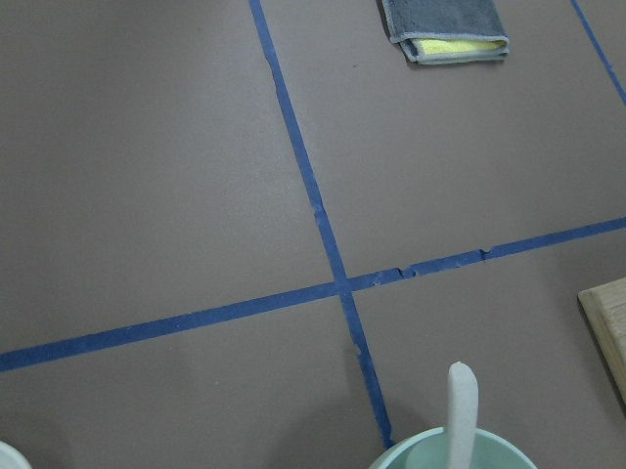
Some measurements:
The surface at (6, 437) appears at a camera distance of 23.5 centimetres.
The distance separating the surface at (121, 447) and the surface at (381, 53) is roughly 36.3 centimetres.
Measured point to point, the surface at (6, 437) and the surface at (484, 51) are 48.0 centimetres apart.
